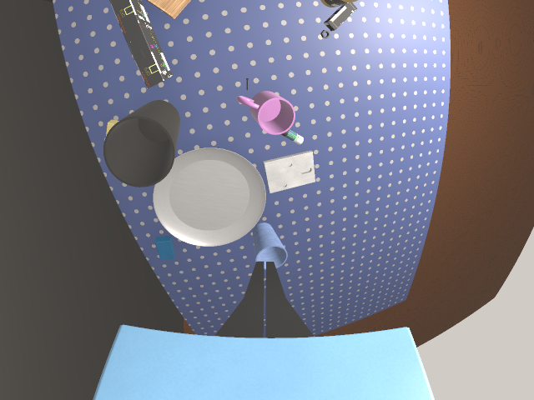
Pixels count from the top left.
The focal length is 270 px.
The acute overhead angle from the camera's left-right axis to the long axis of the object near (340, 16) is 48 degrees.
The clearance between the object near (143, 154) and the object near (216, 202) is 3.1cm.
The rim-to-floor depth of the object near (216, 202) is 2.0cm.
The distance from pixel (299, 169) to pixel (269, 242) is 17.5cm.
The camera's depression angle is 57 degrees.
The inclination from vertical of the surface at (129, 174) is 2 degrees.
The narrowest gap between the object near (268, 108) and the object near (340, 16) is 17.9cm.
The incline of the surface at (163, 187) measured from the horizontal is 28 degrees.
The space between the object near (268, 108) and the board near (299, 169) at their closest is 8.4cm.
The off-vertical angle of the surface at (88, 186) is 0 degrees.
